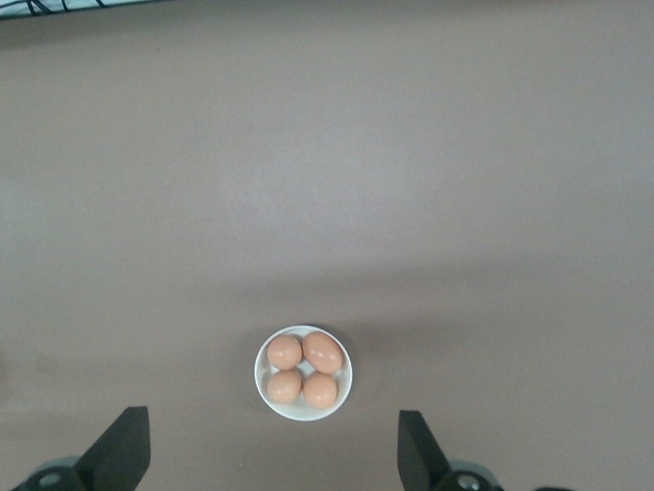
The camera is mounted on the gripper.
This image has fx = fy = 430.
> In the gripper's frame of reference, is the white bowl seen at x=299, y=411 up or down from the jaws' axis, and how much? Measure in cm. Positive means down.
16.3
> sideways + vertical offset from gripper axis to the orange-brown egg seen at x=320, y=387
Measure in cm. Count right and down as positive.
[3.3, 12.9]
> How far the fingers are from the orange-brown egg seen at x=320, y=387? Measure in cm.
36.5
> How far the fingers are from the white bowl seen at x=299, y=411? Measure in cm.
38.5
